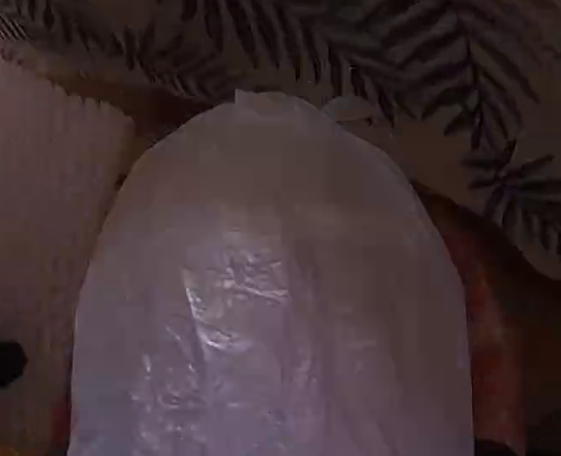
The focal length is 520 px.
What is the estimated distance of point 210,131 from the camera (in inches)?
4.02

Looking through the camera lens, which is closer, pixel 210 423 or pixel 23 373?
pixel 210 423

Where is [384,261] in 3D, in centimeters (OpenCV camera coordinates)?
(1.8, 0.6, 8.6)

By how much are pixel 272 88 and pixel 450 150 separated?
0.09 meters

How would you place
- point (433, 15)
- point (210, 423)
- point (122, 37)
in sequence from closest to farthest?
point (210, 423) < point (433, 15) < point (122, 37)

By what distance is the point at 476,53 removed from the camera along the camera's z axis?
15.4cm

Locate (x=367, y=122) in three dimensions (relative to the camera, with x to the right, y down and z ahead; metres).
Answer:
(0.040, -0.049, 0.237)

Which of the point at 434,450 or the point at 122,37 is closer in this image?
the point at 434,450

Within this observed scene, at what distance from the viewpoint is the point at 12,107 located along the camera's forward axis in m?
0.15

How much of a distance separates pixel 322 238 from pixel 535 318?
0.53 metres

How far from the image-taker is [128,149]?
0.614 ft

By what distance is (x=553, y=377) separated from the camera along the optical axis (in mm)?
502

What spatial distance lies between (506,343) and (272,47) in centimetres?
18.8

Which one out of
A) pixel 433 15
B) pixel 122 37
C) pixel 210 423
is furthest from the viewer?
pixel 122 37

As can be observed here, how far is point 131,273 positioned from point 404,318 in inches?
1.89

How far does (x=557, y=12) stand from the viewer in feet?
0.39

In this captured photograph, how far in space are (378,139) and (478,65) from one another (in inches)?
3.45

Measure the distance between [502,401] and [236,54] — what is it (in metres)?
0.22

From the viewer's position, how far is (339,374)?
0.08 m

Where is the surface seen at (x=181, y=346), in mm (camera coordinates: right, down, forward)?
(-16, 19, 81)

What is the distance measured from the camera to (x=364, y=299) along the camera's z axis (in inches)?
3.25

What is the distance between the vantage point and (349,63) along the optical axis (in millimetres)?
203

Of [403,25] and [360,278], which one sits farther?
[403,25]
